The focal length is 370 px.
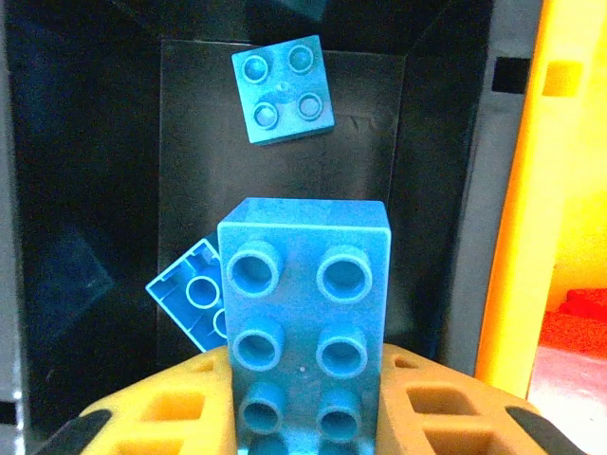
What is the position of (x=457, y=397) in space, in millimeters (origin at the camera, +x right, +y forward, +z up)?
(29, 68, -31)

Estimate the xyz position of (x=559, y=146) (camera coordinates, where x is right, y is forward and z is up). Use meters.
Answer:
(0.053, 0.076, 0.017)

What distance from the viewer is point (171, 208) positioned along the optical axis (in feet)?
0.53

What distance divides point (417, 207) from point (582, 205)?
8.8 centimetres

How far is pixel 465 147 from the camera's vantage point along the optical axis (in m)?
0.08

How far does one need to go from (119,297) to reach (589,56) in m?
0.15

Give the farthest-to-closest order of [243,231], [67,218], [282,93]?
1. [282,93]
2. [67,218]
3. [243,231]

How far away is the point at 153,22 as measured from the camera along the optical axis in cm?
13.4

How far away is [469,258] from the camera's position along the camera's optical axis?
8.2cm

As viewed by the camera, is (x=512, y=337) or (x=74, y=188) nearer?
(x=512, y=337)

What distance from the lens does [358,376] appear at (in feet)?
0.23

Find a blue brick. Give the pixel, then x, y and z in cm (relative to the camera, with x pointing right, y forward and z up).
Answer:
[303, 284], at (0.1, 6.8, -1.0)

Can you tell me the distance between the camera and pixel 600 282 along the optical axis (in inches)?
6.10

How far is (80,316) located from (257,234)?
80mm

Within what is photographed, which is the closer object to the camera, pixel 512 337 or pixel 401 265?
pixel 512 337

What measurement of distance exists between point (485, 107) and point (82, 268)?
11.7cm

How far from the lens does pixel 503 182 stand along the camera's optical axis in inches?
3.10

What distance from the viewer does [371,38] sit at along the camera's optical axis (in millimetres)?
131
